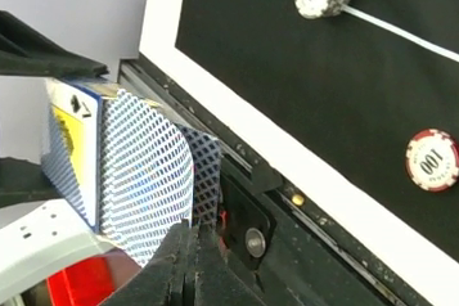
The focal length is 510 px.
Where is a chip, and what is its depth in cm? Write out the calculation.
Location: (433, 152)
Edge pixels: (427, 130), (439, 191)
Size in the image = √((439 - 427)² + (191 - 130)²) = 62 px
Actual size ≈ 4.2 cm
Distance = focal length · actual size / size in the image = 510 · 4.2 / 62 = 34.5 cm
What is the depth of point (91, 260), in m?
0.792
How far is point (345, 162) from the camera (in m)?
0.416
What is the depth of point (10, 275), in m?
0.459
